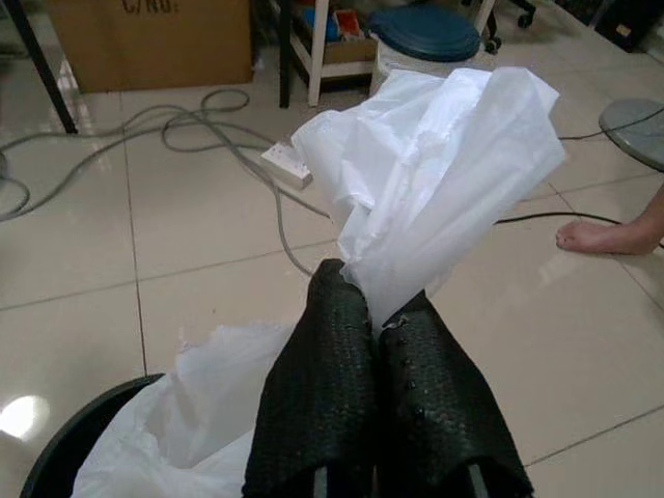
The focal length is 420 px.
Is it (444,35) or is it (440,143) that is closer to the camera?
(440,143)

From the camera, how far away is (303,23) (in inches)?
47.59

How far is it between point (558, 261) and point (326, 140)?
1072 mm

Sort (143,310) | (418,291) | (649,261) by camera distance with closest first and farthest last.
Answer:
(418,291)
(143,310)
(649,261)

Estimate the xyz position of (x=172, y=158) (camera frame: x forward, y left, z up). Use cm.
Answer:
(108.4, 41.0, 23.2)

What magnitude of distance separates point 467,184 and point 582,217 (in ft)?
4.053

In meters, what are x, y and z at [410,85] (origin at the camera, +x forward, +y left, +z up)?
(0.107, -0.020, 0.042)

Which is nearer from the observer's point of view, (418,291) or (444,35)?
(418,291)

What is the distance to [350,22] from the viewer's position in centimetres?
124.5

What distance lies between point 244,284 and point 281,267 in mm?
90

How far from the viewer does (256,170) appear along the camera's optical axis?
1088 millimetres

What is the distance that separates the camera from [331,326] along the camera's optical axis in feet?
0.207

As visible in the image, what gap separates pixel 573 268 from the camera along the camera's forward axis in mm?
1014

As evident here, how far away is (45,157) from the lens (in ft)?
3.411

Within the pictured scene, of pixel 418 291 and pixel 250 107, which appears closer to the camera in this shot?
pixel 418 291

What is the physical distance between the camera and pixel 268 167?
42.75 inches

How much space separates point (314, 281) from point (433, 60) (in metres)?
1.003

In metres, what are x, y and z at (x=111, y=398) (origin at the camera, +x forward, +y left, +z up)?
(0.494, 0.258, -0.177)

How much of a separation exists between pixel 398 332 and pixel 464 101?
52 millimetres

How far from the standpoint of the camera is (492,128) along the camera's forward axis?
76 mm

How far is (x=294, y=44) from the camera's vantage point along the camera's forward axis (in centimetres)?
126.2

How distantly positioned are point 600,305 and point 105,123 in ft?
4.349

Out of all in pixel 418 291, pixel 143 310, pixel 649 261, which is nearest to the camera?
pixel 418 291
